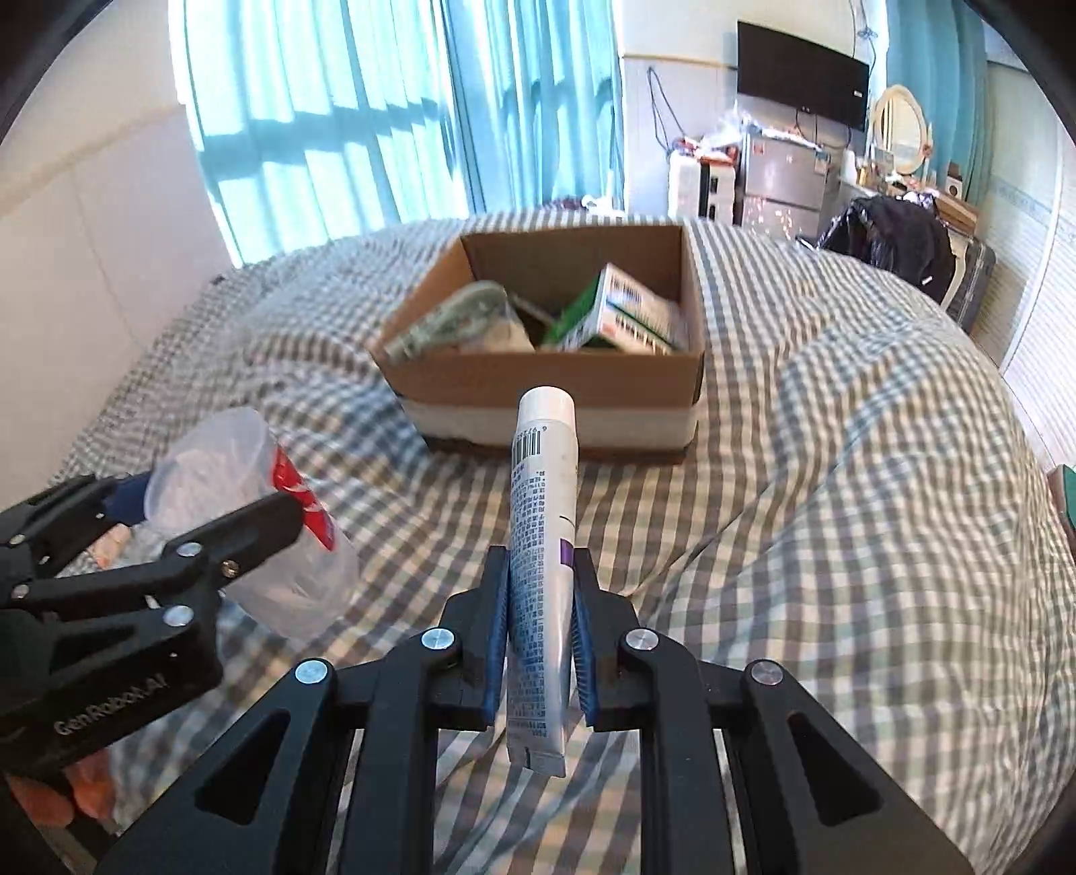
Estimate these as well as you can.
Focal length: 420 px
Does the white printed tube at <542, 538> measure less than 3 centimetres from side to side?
Yes

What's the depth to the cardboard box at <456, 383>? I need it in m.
0.263 metres

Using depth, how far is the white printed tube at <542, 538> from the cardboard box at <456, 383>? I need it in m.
0.181 metres

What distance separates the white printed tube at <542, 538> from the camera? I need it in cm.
10.4 centimetres

